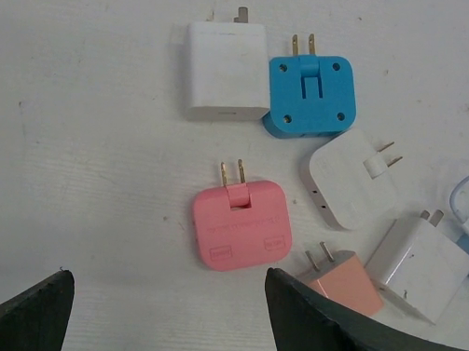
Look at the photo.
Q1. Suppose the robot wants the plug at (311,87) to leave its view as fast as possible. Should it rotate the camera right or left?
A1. left

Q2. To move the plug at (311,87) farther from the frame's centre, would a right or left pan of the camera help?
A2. left

